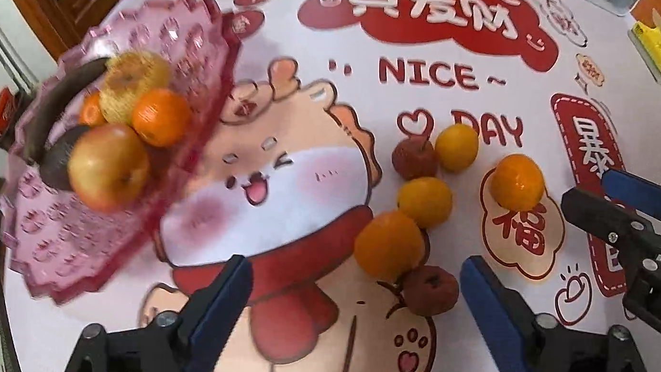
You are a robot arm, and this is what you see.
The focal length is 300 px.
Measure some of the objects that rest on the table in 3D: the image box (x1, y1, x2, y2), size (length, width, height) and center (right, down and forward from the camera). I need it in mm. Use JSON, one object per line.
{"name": "dark red fruit", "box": [402, 266, 460, 317], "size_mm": [30, 29, 25], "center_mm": [57, 63, 161]}

